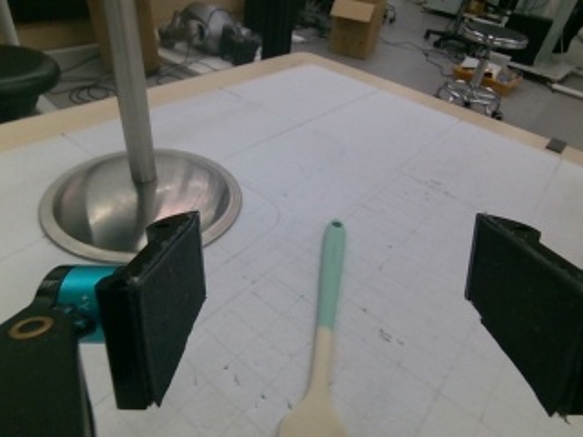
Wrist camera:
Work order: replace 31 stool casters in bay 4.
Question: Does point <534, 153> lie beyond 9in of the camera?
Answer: yes

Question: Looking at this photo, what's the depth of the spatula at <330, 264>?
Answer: The camera is 10.9in from the spatula at <330, 264>.

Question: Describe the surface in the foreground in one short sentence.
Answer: It is a white tabletop with faint grid lines, dark marks and a light wooden edge.

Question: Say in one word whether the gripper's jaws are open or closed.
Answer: Open

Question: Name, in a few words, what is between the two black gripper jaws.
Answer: A spatula with a green handle

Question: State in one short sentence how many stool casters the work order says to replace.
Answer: The work order says to replace 31 stool casters.

